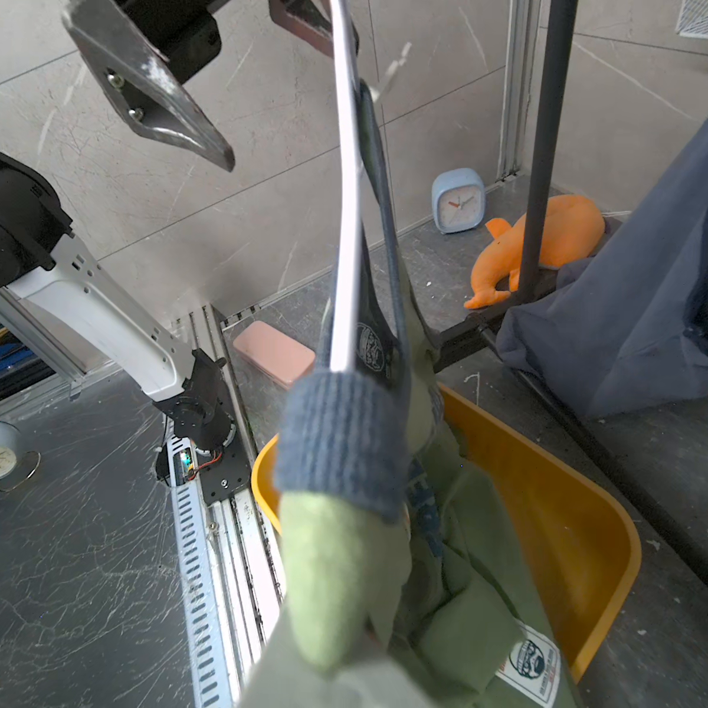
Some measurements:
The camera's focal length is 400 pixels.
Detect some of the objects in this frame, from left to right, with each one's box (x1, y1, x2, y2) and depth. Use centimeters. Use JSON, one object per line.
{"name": "pink box", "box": [234, 321, 315, 389], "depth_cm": 65.3}
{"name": "yellow plastic basket", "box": [253, 386, 641, 681], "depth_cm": 39.7}
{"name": "light blue clock", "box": [431, 168, 486, 234], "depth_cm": 73.1}
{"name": "orange plush toy", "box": [464, 195, 605, 309], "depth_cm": 58.9}

